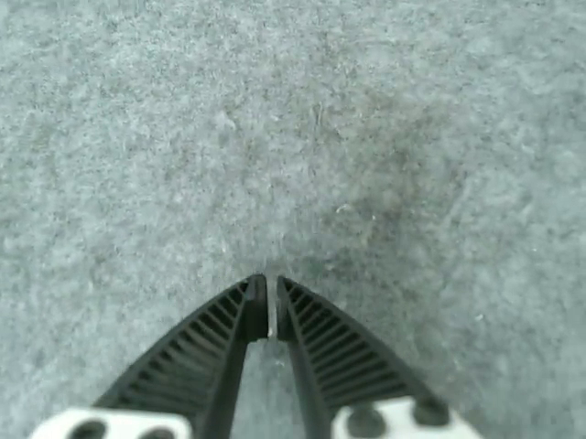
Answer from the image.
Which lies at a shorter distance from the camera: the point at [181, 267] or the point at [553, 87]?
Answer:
The point at [181, 267].
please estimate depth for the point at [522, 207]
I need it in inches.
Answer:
Roughly 6.7 in.
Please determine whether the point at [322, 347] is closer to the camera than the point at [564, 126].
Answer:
Yes.
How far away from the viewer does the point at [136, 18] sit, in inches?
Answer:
Roughly 8.0 in.
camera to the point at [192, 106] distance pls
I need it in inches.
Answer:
Roughly 7.3 in.
